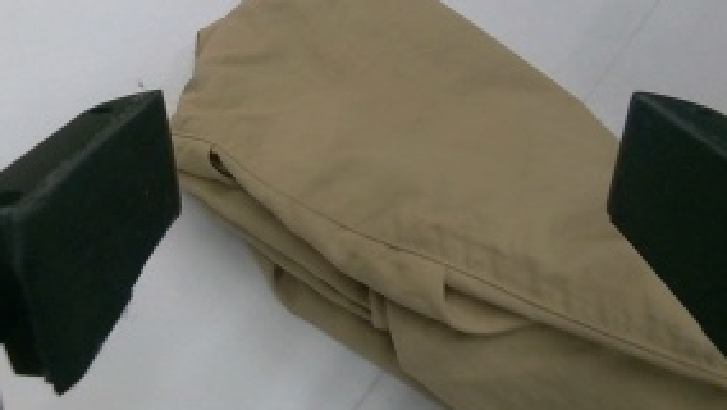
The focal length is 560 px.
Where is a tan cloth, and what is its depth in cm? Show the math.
Location: (400, 162)
Edge pixels: (407, 378), (591, 119)
Span in pixels = √((591 − 407)² + (378 − 119)²) = 318 px
True span ≈ 12.1 cm
Depth = focal length × true span / span in pixels = 560 × 12.1 / 318 = 21.3 cm
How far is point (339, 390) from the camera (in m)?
0.212
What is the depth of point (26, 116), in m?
0.264
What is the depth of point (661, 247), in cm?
8.8
